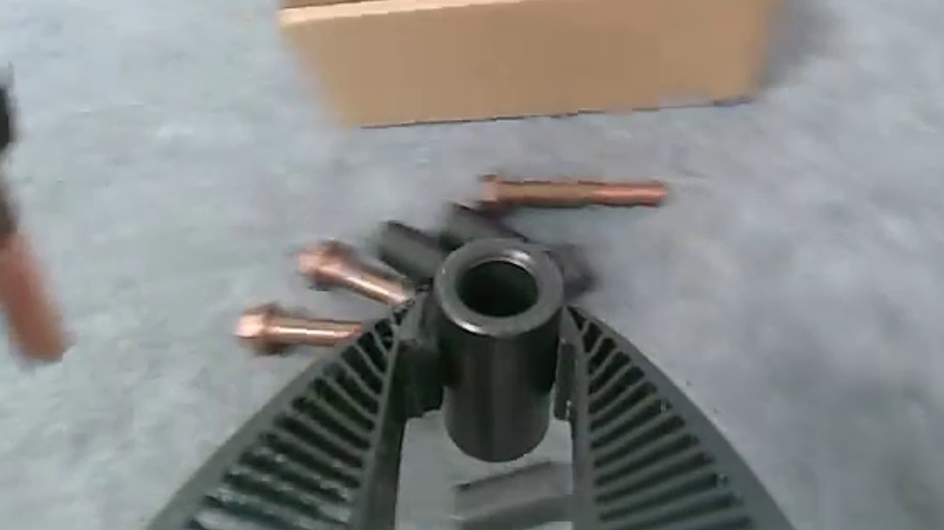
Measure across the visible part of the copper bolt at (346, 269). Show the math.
Real size ~ 4.2 cm
Edge pixels: (298, 258), (405, 283)
Size in pixels = sqrt((405 - 298)**2 + (283 - 258)**2) = 110 px
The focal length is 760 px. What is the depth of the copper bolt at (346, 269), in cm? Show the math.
Distance = focal length * real size / size in pixels = 760 * 4.2 / 110 = 29.0 cm
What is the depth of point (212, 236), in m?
0.326
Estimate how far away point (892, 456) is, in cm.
23.8
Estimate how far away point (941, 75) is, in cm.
31.5
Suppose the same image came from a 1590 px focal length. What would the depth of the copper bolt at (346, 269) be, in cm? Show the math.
Distance = focal length * real size / size in pixels = 1590 * 4.2 / 110 = 60.7 cm
